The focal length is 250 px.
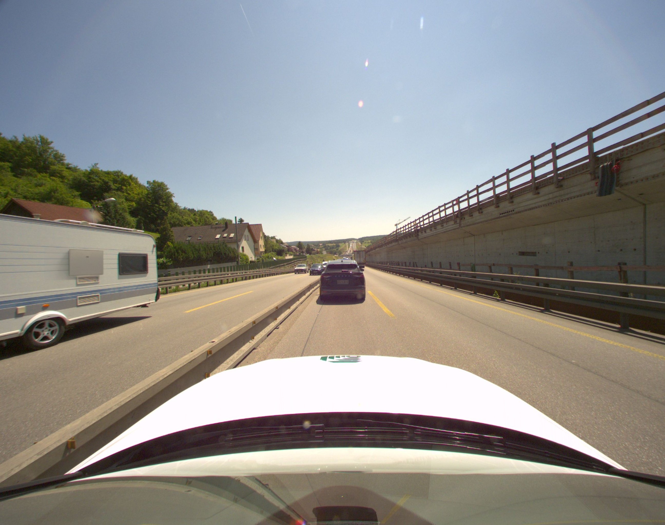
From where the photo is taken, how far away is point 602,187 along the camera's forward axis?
7849 millimetres

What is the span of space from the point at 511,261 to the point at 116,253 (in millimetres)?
17579

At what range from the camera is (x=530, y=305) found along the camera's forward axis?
7.95m

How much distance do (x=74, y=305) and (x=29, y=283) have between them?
2.89 feet

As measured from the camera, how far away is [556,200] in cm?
1006

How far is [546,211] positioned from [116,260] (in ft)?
51.1

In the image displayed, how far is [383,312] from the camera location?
7415mm

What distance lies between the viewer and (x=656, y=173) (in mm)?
6863

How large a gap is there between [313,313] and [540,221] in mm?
11918

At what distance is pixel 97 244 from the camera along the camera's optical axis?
5772mm

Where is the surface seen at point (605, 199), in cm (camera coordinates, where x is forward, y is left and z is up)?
(855, -923, 210)

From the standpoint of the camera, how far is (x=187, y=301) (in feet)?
34.7

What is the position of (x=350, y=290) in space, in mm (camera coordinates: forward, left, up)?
(8929, -467, -1053)

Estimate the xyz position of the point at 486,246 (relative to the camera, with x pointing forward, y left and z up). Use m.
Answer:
(16.69, -10.02, 0.99)

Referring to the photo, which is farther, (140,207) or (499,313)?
(140,207)

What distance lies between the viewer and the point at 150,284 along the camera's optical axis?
7.33 metres

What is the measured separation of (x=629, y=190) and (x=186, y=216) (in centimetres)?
8937

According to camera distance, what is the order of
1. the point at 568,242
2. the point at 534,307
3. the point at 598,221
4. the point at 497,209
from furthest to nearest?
the point at 497,209 → the point at 568,242 → the point at 598,221 → the point at 534,307

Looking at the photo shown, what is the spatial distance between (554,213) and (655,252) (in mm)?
3534

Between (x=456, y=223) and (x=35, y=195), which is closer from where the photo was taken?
(x=456, y=223)

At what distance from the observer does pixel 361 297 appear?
9.49 metres

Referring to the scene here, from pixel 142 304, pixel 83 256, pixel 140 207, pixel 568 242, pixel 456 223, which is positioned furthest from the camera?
pixel 140 207

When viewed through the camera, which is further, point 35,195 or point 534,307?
point 35,195
